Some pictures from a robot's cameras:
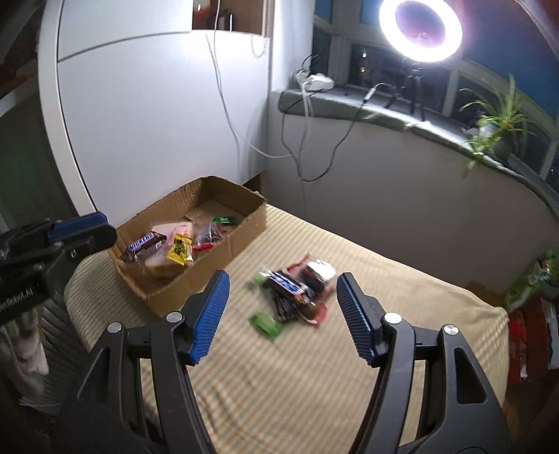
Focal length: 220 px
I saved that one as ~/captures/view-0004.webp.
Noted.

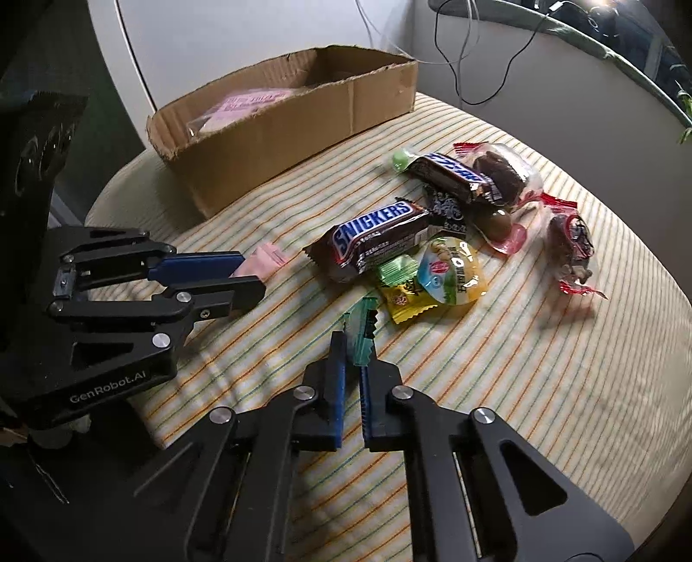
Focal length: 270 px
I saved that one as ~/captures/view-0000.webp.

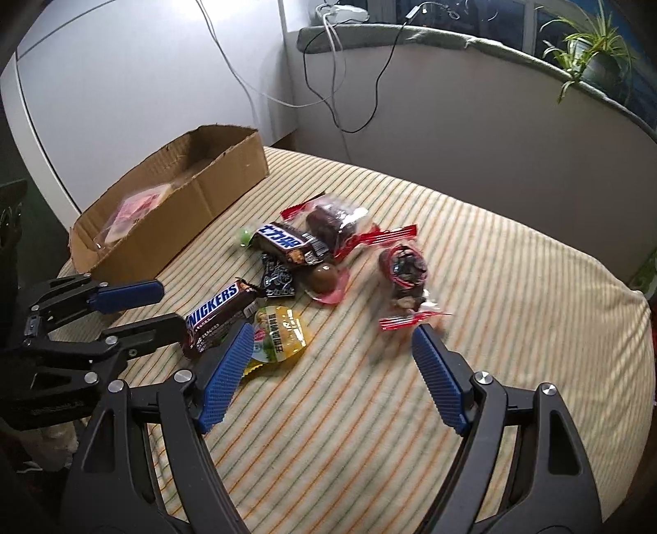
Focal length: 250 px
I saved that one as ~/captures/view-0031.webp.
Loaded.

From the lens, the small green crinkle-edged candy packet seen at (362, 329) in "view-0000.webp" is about 10cm away.
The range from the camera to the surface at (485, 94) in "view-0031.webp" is 36cm.
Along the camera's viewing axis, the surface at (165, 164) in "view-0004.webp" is 45cm out.
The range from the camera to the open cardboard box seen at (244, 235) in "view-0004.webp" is 34cm.
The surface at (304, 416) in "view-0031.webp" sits 14cm from the camera.
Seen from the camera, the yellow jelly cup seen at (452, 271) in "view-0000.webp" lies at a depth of 13cm.
